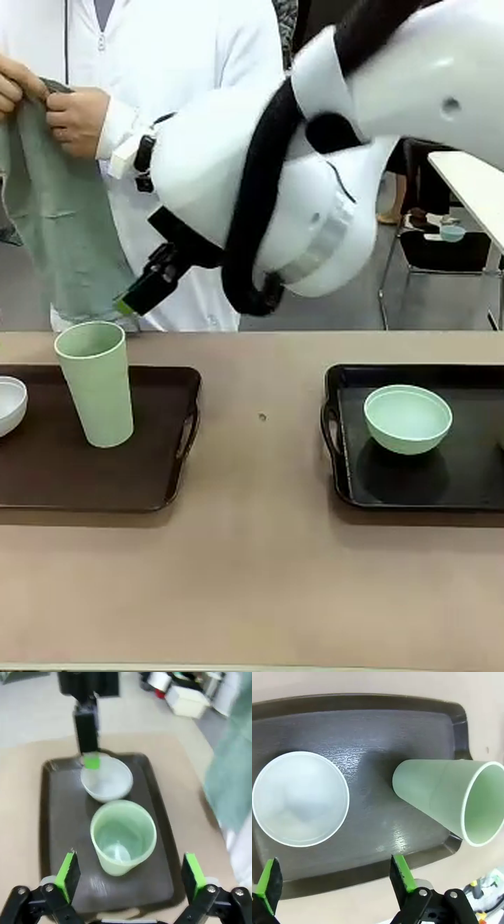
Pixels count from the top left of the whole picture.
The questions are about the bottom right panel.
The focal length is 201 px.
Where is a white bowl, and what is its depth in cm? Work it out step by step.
Position in the image: (299, 798)
Endpoints: (266, 765), (334, 833)
Apparent size = sqrt((334 - 266)**2 + (833 - 765)**2) = 96 px
Actual size ~ 11.8 cm
Distance from the camera = focal length * actual size / apparent size = 201 * 11.8 / 96 = 24.7 cm
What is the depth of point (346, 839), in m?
0.315
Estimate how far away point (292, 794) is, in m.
0.269
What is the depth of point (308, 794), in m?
0.274
